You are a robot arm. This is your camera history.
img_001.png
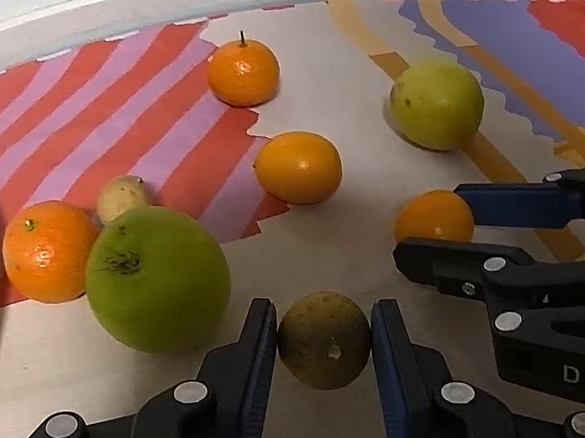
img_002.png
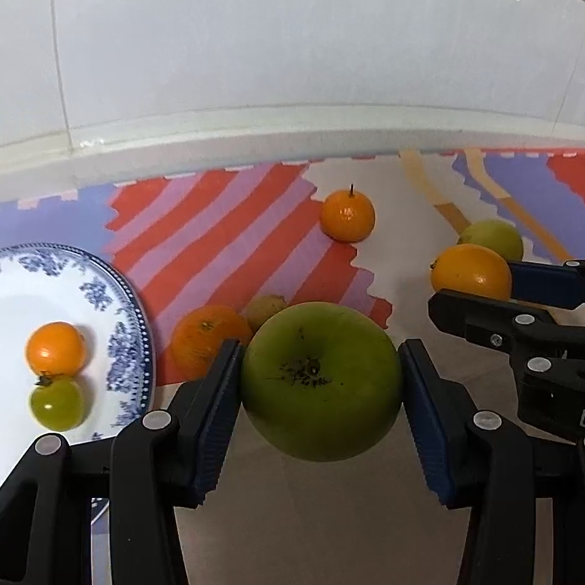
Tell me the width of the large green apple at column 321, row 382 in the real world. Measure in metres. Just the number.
0.044

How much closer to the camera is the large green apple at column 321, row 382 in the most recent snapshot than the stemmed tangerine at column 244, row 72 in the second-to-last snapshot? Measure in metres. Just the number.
0.132

